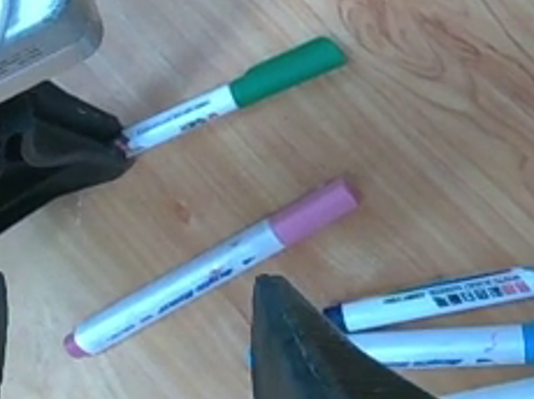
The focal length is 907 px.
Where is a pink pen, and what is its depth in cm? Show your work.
Pixel: (209, 268)
Edges: (71, 349), (351, 190)
Size in the image = sqrt((351 - 71)^2 + (349 - 190)^2) = 322 px
Actual size ≈ 12.1 cm
Distance from the camera = focal length * actual size / size in the image = 907 * 12.1 / 322 = 34.1 cm
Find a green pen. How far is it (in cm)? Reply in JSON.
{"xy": [233, 93], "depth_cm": 33.3}
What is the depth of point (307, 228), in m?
0.320
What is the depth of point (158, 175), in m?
0.350
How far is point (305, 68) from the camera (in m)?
0.326
